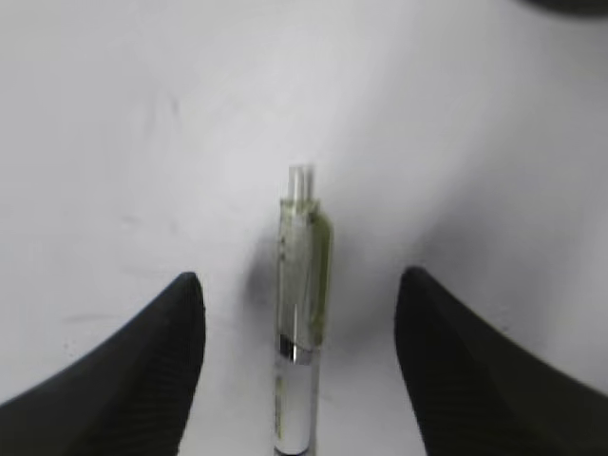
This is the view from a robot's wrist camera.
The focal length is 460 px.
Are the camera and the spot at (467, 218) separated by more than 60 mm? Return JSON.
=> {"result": true}
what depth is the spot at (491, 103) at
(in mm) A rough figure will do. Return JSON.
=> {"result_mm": 121}
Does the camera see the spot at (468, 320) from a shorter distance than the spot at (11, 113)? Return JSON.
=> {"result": true}
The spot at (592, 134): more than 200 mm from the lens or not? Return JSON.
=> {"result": false}
